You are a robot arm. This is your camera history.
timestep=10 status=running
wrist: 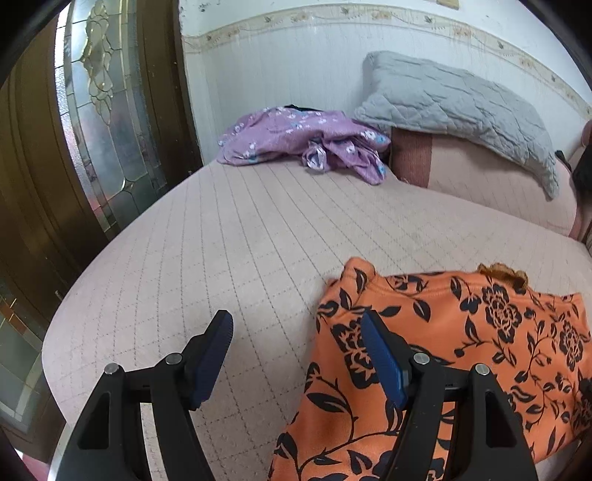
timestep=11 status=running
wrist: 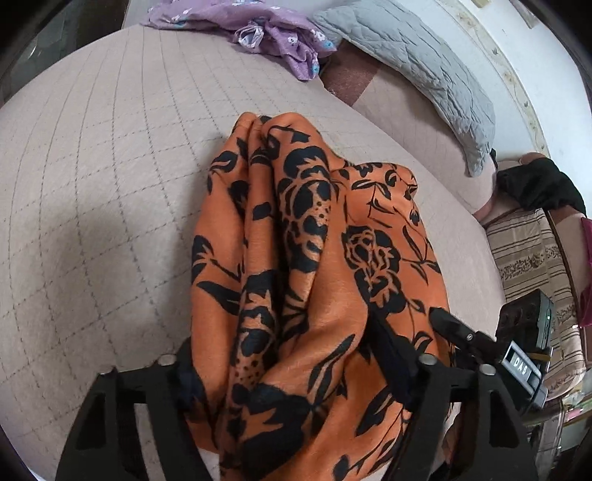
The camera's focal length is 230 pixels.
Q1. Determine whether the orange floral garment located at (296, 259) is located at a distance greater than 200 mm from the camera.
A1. Nope.

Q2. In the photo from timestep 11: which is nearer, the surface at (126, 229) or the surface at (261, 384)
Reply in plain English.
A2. The surface at (126, 229) and the surface at (261, 384) differ in depth, and the closer of them is the surface at (261, 384).

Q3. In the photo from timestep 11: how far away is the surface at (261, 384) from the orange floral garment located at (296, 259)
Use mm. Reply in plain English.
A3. The segment joining the orange floral garment located at (296, 259) and the surface at (261, 384) has a length of 50 mm.

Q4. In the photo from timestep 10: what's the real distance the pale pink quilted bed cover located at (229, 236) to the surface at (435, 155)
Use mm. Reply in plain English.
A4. The estimated distance from the surface at (435, 155) to the pale pink quilted bed cover located at (229, 236) is 521 mm.

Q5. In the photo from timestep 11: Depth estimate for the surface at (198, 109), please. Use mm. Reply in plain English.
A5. The surface at (198, 109) is at a depth of 186 mm.

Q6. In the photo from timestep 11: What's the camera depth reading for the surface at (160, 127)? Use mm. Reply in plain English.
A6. Along the camera's viewing axis, the surface at (160, 127) is 156 mm out.

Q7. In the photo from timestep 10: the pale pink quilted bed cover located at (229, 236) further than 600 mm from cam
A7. Nope.

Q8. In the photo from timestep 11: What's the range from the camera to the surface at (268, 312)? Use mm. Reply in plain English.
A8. From the lens, the surface at (268, 312) is about 86 mm away.

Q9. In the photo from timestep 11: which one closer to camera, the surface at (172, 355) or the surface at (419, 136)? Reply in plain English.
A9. Depth-wise, of the surface at (172, 355) and the surface at (419, 136), the nearer is the surface at (172, 355).

